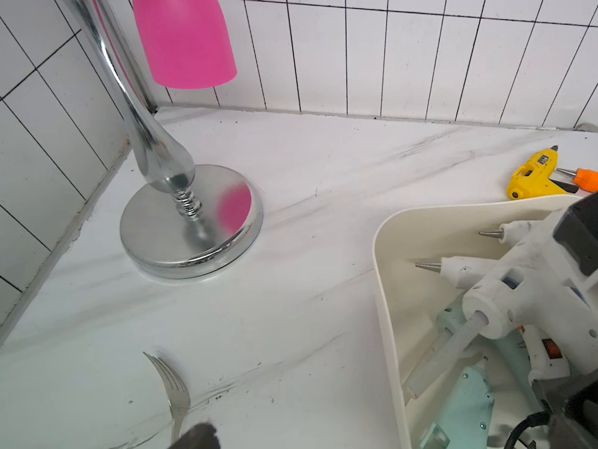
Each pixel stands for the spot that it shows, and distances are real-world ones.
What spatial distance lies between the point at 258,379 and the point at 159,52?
0.954 feet

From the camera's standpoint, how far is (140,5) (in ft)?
1.087

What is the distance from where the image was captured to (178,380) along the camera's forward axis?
31.8cm

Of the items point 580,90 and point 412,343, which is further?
point 580,90

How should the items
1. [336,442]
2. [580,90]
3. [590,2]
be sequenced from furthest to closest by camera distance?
1. [580,90]
2. [590,2]
3. [336,442]

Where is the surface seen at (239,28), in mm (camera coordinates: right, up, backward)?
(-70, 236, -476)

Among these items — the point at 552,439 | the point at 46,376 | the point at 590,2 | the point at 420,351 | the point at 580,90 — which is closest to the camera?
the point at 552,439

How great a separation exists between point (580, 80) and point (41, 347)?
2.387 feet

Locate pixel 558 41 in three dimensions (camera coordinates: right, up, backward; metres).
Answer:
(0.361, 0.242, -0.416)

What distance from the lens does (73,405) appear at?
320 millimetres

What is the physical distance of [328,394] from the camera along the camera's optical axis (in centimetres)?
28.9

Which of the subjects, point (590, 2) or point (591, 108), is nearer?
point (590, 2)

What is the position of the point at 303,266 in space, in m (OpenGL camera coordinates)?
(0.009, -0.044, -0.375)

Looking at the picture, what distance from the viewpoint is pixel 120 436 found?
0.979 ft

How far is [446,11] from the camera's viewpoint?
422 millimetres

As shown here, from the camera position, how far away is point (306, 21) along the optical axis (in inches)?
18.07

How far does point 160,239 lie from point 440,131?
0.399 m

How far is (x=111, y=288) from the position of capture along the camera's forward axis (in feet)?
1.276

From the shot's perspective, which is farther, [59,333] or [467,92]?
[467,92]

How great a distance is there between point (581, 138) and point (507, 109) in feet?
0.402

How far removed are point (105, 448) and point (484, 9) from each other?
1.940 feet

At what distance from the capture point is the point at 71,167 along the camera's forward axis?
0.508 m

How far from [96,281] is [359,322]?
0.897 ft
